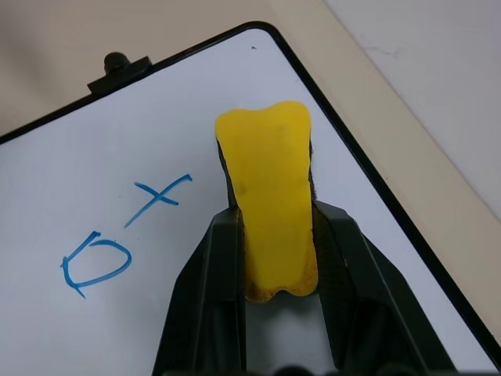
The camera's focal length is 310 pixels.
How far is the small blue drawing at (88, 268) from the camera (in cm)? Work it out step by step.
True span ~ 2.7 cm
Endpoints: (69, 285), (116, 244)
Span in pixels = sqrt((116 - 69)**2 + (285 - 244)**2) = 62 px
Depth = focal length * true span / span in pixels = 310 * 2.7 / 62 = 13.5 cm
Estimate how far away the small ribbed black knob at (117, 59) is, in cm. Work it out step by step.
True span ~ 1.3 cm
Endpoints: (104, 65), (126, 57)
Span in pixels = sqrt((126 - 104)**2 + (65 - 57)**2) = 23 px
Depth = focal length * true span / span in pixels = 310 * 1.3 / 23 = 17.5 cm
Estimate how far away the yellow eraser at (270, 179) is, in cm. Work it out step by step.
True span ~ 6.0 cm
Endpoints: (260, 110), (288, 290)
Span in pixels = sqrt((288 - 260)**2 + (290 - 110)**2) = 182 px
Depth = focal length * true span / span in pixels = 310 * 6.0 / 182 = 10.2 cm
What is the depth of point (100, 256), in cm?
13.4
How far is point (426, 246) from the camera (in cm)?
11.8
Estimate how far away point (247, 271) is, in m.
0.09
